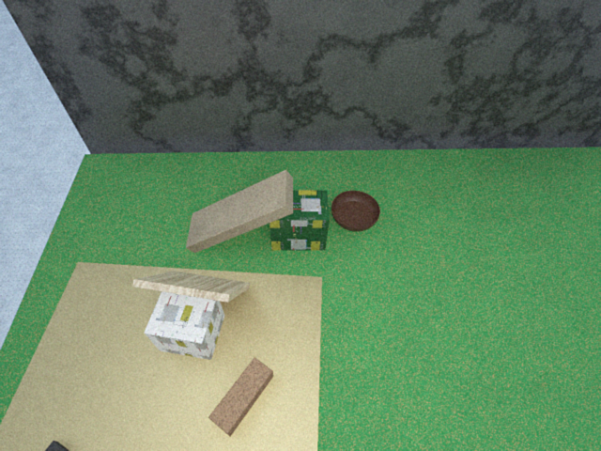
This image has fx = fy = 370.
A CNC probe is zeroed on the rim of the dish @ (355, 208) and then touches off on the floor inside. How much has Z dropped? about 2.0 centimetres
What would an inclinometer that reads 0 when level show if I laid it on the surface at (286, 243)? about 90°
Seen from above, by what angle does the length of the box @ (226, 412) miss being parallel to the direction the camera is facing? about 33°
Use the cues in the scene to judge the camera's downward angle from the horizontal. about 54°
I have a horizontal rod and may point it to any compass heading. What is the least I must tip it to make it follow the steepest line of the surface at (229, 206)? about 33°
